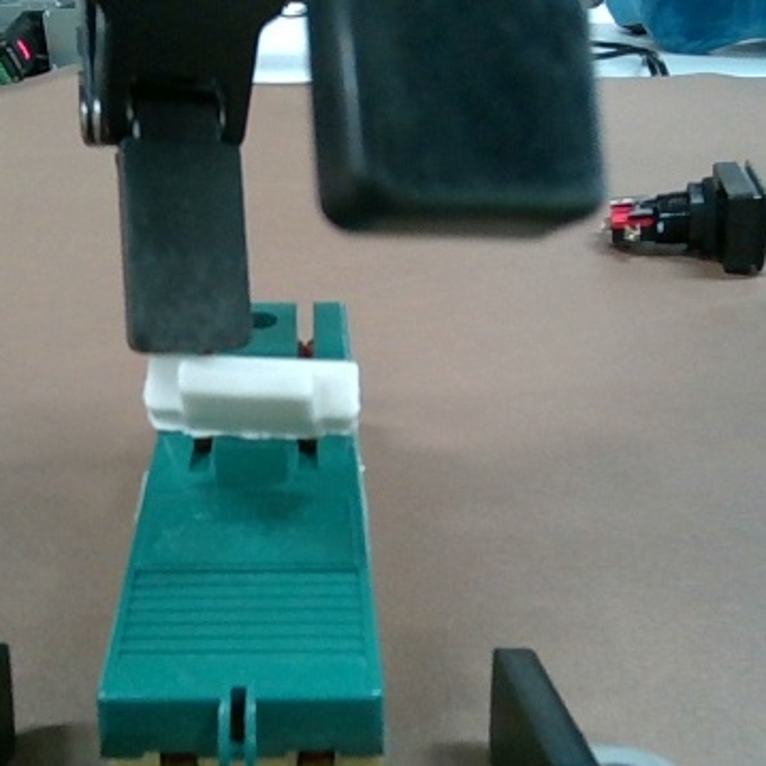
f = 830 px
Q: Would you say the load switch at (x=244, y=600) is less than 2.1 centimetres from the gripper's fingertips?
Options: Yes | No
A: No
